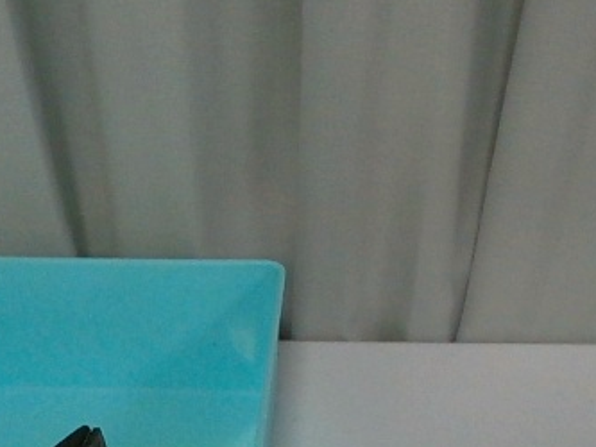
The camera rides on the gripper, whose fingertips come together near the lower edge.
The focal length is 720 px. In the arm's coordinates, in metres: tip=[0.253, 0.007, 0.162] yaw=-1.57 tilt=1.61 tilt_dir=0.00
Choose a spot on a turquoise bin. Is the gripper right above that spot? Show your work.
Turquoise bin: pixel (18, 415)
Where the gripper would land: below the image
Offset right in the image ≈ -0.201 m
Offset up in the image ≈ 0.299 m
Image right, in the arm's axes = (cos(yaw), sin(yaw)) = (cos(-1.57), sin(-1.57)) = (0.001, -1.000)
Image up, in the arm's axes = (-sin(yaw), cos(yaw)) = (1.000, 0.001)
Move = offset right * image right + offset up * image up = -0.201 * (0.001, -1.000) + 0.299 * (1.000, 0.001) = (0.299, 0.201) m
New position = tip + move = (0.253, 0.007) + (0.299, 0.201) = (0.552, 0.208) m
Distance to move = sqrt(0.299^2 + 0.201^2) = 0.360 m
Lined up (within 0.02 m)? 0.360 >= 0.02, so no
